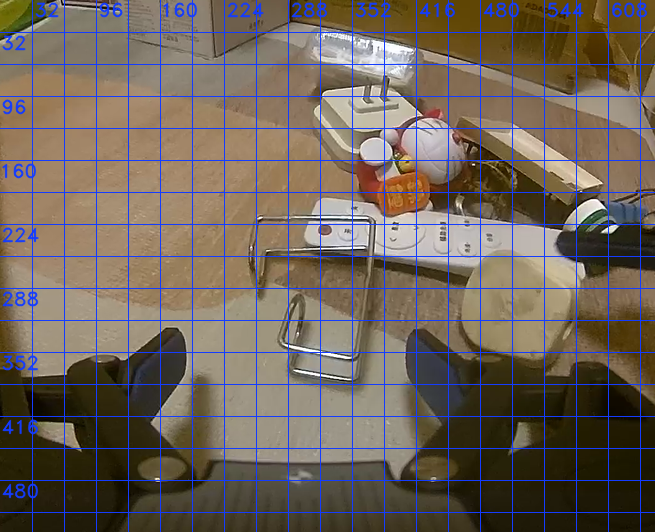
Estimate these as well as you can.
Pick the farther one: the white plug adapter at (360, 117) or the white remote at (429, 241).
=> The white plug adapter.
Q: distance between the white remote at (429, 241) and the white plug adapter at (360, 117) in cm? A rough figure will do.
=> About 10 centimeters.
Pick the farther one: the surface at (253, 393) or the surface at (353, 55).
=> The surface at (353, 55).
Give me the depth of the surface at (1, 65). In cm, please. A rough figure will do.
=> About 37 centimeters.
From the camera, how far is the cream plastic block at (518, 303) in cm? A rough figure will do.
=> About 18 centimeters.
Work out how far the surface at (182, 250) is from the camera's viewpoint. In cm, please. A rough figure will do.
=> About 22 centimeters.
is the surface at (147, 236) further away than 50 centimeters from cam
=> No.
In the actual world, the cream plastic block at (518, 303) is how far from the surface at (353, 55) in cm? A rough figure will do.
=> About 21 centimeters.
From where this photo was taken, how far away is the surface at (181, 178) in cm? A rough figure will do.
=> About 26 centimeters.
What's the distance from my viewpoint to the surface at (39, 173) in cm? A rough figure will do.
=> About 25 centimeters.
